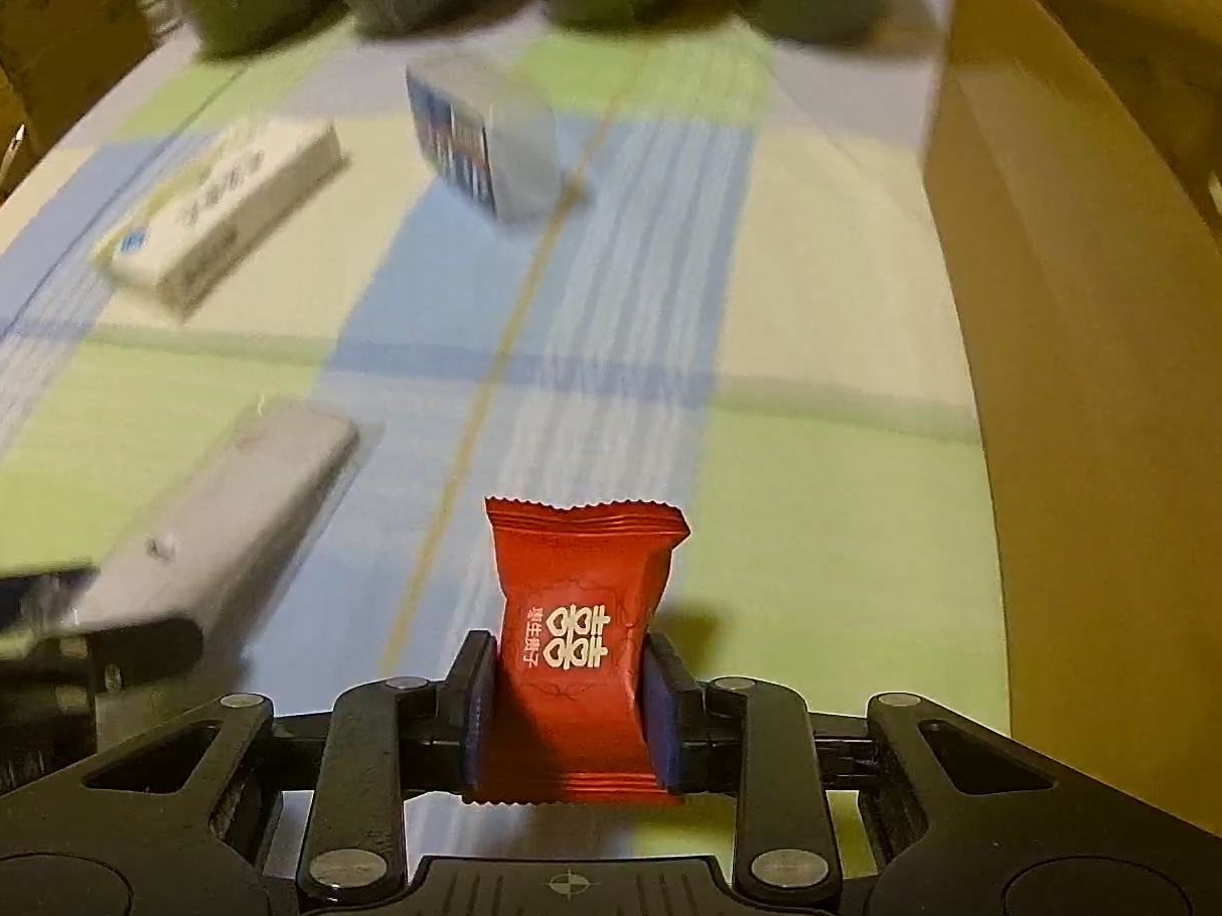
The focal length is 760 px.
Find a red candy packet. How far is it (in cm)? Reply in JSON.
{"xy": [583, 576], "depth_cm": 14.3}
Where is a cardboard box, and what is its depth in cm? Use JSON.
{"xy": [1154, 167], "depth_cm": 10.6}
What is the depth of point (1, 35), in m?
0.703
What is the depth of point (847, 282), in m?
0.270
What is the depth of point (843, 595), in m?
0.202
